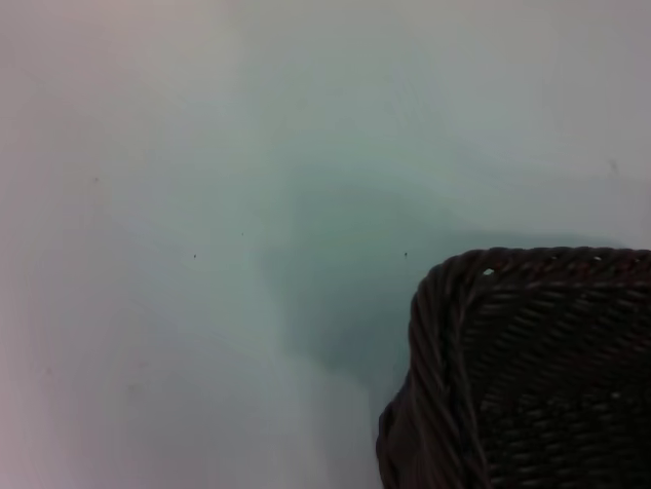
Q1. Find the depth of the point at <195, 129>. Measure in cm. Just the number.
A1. 33.4

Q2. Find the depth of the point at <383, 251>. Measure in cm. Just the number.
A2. 33.4

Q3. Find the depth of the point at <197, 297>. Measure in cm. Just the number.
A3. 28.6

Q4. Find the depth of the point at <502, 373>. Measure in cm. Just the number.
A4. 30.4

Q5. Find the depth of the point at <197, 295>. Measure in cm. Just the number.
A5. 28.6

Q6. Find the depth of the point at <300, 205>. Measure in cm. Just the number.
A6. 33.1

